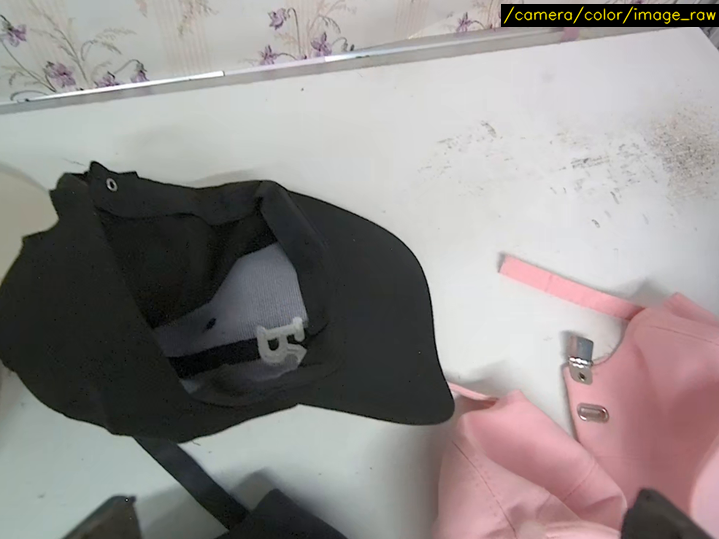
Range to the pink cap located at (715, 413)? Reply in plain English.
The camera is 30.6 centimetres from the pink cap located at (715, 413).
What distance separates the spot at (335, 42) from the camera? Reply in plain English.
It's about 51.0 centimetres away.
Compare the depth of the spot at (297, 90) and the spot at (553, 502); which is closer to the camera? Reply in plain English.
I'd say the spot at (553, 502).
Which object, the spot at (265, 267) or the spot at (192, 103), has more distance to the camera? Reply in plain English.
The spot at (192, 103), it's more distant.
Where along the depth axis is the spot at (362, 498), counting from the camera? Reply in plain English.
Approximately 32.9 centimetres.
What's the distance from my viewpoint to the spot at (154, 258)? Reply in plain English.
I'd estimate 32.4 centimetres.
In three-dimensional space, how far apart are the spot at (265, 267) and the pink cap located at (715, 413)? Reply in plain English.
Somewhere around 31.5 centimetres.
